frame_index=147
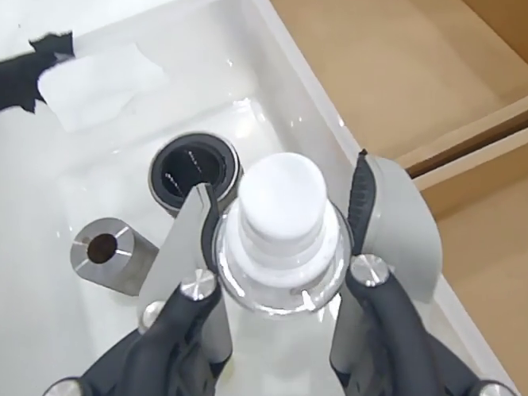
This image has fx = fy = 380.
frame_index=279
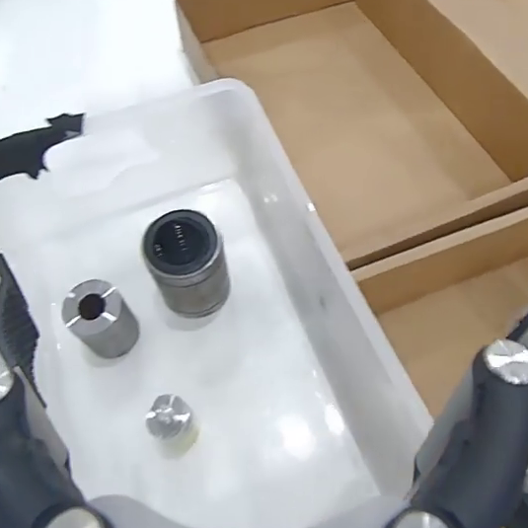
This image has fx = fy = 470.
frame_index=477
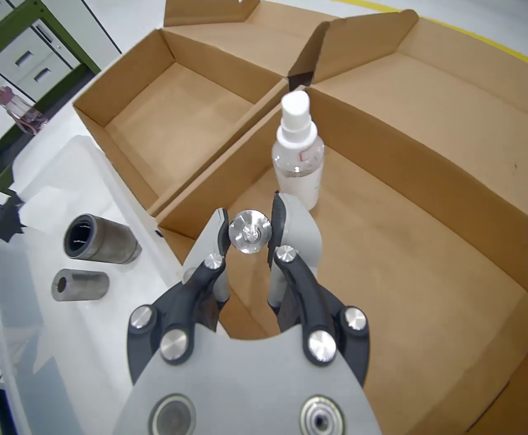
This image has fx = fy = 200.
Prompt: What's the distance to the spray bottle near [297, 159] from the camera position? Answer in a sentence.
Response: From the lens, the spray bottle near [297, 159] is about 131 mm away.

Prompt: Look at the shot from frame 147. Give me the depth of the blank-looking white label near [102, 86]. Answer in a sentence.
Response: Looking through the camera, the blank-looking white label near [102, 86] is about 248 mm away.

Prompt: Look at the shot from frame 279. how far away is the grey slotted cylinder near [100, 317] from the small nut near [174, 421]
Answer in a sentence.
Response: The Euclidean distance from the small nut near [174, 421] to the grey slotted cylinder near [100, 317] measures 79 mm.

